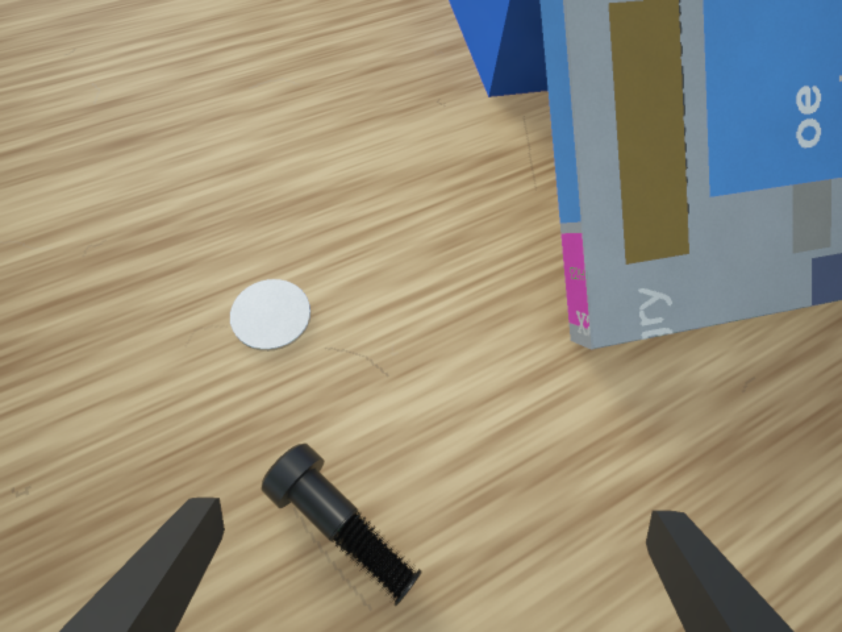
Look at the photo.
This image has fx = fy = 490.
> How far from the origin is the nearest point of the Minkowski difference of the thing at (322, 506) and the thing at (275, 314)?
around 0.032 m
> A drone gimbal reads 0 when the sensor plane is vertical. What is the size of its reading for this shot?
around 63°
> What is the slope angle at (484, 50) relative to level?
around 90°
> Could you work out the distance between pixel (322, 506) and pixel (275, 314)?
around 0.061 m
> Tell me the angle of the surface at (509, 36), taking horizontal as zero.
around 90°
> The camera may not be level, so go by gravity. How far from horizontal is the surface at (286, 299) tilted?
around 0°
